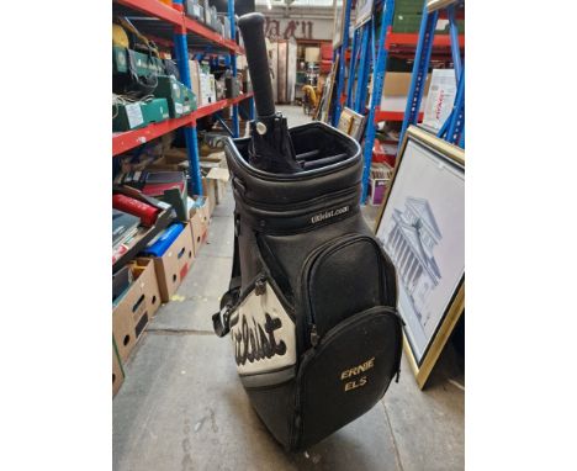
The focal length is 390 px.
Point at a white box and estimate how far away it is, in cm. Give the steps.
Location: (439, 99)
Edges: (433, 130), (446, 69)
Size in pixels = √((446 − 433)² + (130 − 69)²) = 62 px
True size ≈ 31.8 cm
Depth = focal length × true size ÷ size in pixels = 390 × 31.8 ÷ 62 = 200.0 cm
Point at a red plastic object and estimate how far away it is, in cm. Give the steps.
Location: (136, 208)
Edges: (112, 197), (155, 218)
Size in pixels = √((155 − 112)² + (218 − 197)²) = 48 px
True size ≈ 19.2 cm
Depth = focal length × true size ÷ size in pixels = 390 × 19.2 ÷ 48 = 156.0 cm
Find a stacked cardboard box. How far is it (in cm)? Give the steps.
Location: (135, 307)
Edges: (120, 359), (149, 260)
Size in pixels = √((149 − 120)² + (359 − 260)²) = 103 px
True size ≈ 36.5 cm
Depth = focal length × true size ÷ size in pixels = 390 × 36.5 ÷ 103 = 138.2 cm
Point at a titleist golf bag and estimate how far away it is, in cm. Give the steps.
Location: (306, 273)
Edges: (258, 14), (324, 435)
Size in pixels = √((324 − 258)² + (435 − 14)²) = 426 px
True size ≈ 97.9 cm
Depth = focal length × true size ÷ size in pixels = 390 × 97.9 ÷ 426 = 89.6 cm
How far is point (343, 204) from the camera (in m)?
0.887
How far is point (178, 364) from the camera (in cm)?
131.9
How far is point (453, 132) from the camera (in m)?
1.629
